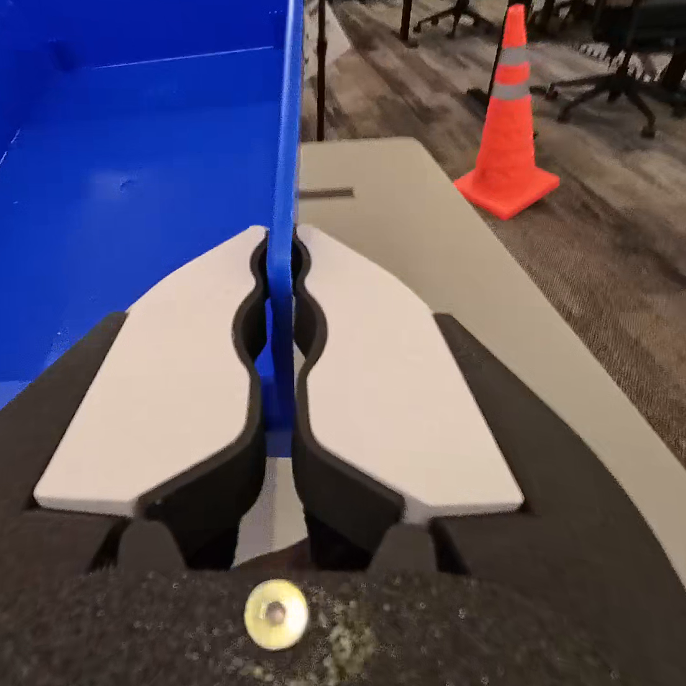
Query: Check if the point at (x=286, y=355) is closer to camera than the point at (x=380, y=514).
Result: no
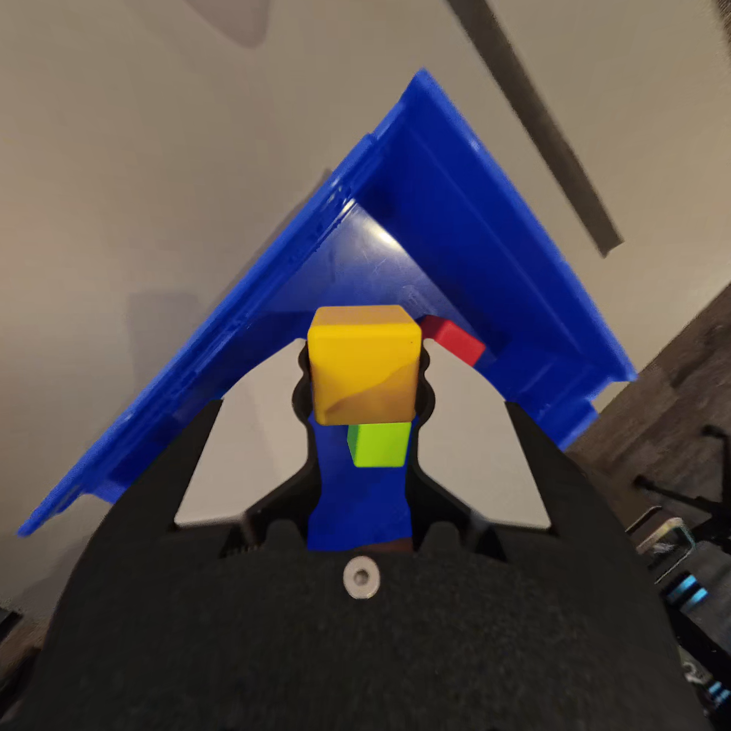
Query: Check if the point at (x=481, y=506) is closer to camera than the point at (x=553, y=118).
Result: yes
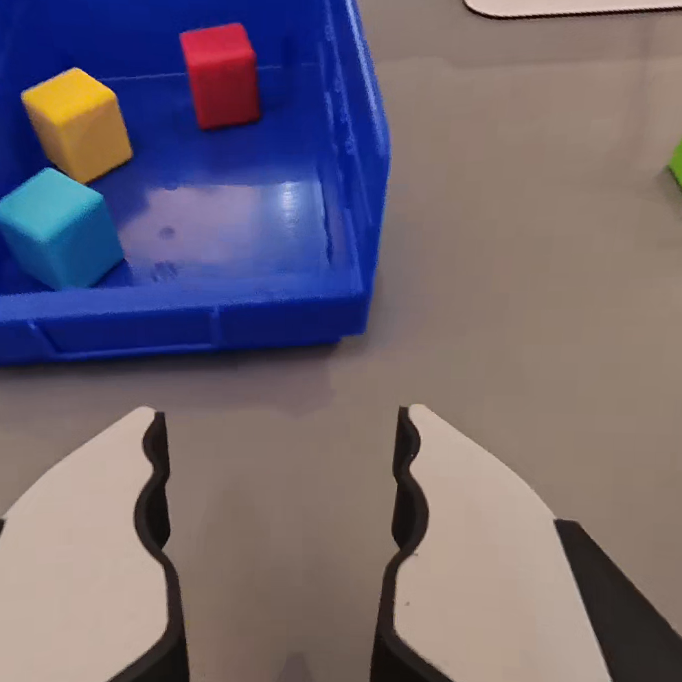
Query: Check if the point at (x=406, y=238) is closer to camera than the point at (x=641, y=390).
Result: no
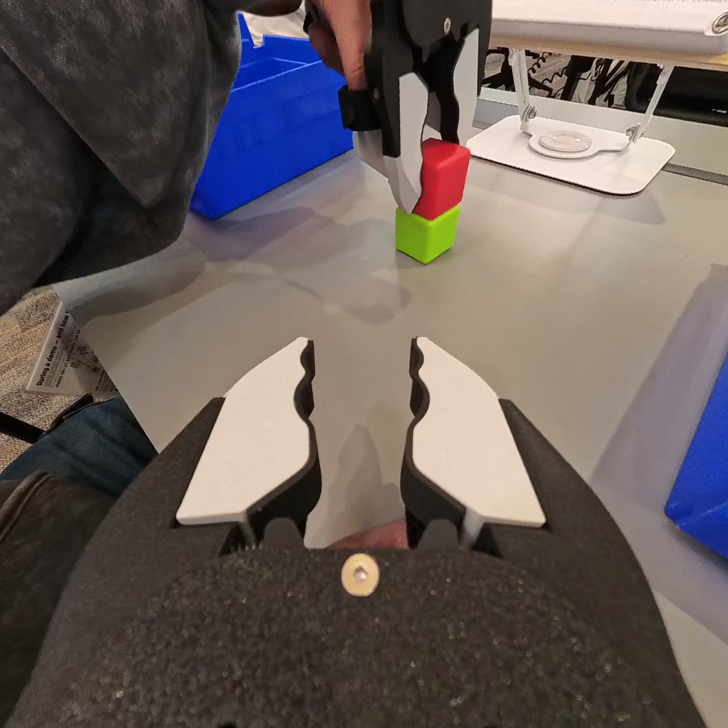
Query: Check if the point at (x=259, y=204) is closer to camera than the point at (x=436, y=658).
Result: no
